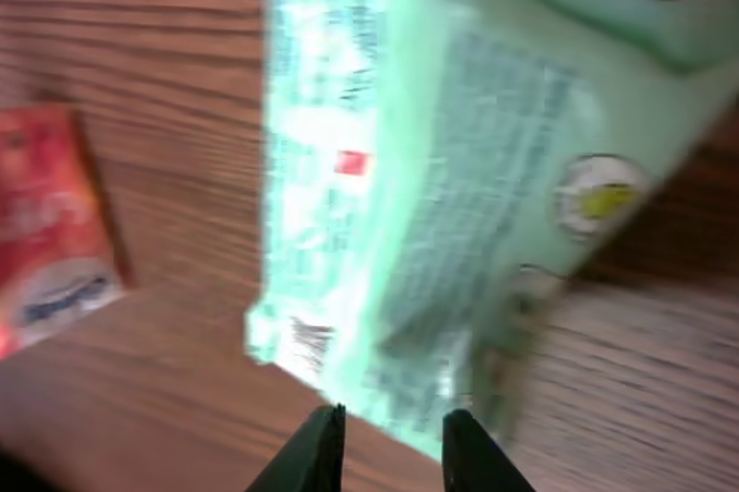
Prompt: How much further along its pointing direction must the tool tip go to reach the level of the packet near x=492, y=112? A rough figure will do.
Response: Around 1 in to go.

Prompt: How far would the fingers have to move in a straight line to touch the snack bag near x=20, y=259? A rough figure will do.
Response: The fingertips are 5 in from the snack bag near x=20, y=259.

Prompt: In this wrist-cam shot, is the packet near x=492, y=112 on the left or the right side of the fingers?
Response: That's right.

Prompt: How far should the fingers shift up or down, in the wrist frame, to be in line with the packet near x=492, y=112? A rough figure will do.
Response: Shift 2 in up to line up.

